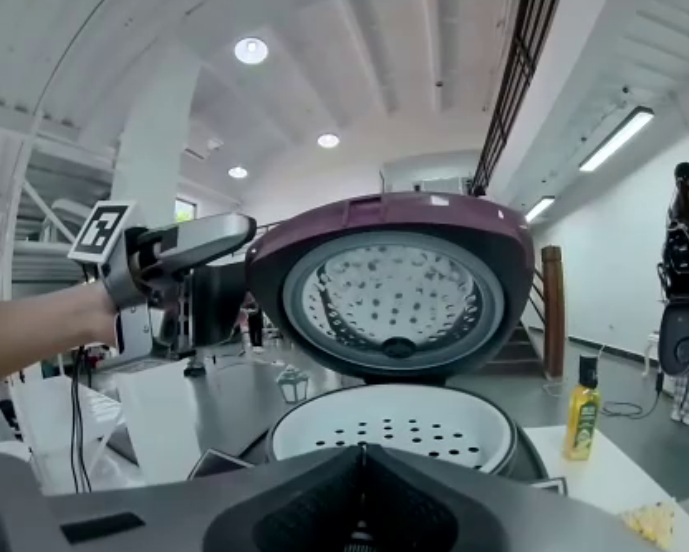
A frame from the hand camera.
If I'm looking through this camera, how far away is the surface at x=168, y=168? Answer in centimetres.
111.1 cm
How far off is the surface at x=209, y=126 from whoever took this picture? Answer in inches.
244.1 in
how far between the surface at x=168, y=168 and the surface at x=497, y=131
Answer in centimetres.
434.9 cm
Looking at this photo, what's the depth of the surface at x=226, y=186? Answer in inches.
319.7 in
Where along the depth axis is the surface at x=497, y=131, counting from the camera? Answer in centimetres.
340.4 cm
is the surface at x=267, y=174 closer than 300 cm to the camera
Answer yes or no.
no
